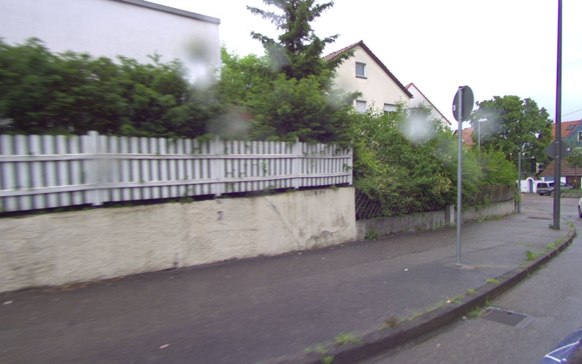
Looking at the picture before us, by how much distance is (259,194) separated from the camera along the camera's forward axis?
6.34m

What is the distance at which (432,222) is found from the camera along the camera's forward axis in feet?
36.3

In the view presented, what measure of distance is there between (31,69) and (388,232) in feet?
26.4

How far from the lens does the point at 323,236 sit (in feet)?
24.0

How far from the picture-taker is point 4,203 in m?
3.90

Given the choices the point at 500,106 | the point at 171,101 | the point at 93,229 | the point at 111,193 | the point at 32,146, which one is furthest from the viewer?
the point at 500,106

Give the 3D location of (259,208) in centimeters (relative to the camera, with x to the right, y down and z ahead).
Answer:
(-57, 46, 619)

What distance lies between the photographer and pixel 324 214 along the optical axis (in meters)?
7.42

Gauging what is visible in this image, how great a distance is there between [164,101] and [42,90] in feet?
4.81

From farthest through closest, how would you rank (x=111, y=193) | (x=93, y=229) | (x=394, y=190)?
(x=394, y=190) → (x=111, y=193) → (x=93, y=229)

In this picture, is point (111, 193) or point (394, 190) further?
point (394, 190)

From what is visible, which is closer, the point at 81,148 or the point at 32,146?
the point at 32,146

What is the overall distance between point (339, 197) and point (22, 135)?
18.9 ft

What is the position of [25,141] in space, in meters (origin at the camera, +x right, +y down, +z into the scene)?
(-3.15, -0.46, 4.00)

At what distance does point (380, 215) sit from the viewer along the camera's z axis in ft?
29.4

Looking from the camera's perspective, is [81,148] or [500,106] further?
[500,106]

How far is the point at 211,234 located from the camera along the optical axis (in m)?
5.58

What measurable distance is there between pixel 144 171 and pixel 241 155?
167cm

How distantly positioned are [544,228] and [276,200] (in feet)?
34.3

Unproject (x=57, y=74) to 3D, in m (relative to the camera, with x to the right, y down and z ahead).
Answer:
(-2.76, -1.22, 4.00)

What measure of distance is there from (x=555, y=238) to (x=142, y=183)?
10.4 metres

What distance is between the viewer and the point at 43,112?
14.2 feet

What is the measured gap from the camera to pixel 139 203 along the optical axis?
4.85 meters
